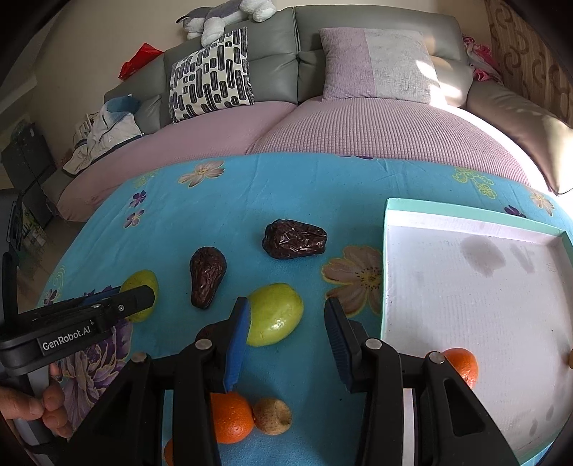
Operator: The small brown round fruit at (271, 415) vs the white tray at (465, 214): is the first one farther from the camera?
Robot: No.
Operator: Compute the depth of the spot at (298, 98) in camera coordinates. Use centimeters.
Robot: Roughly 75.8 cm from the viewpoint.
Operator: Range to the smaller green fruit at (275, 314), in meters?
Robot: Roughly 0.136 m.
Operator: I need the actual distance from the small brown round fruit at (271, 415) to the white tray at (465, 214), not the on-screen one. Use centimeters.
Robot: Close to 23.1 cm.
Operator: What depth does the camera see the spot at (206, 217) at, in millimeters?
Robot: The camera is 259 mm from the spot at (206, 217).
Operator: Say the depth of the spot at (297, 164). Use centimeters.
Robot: Close to 29.8 cm.
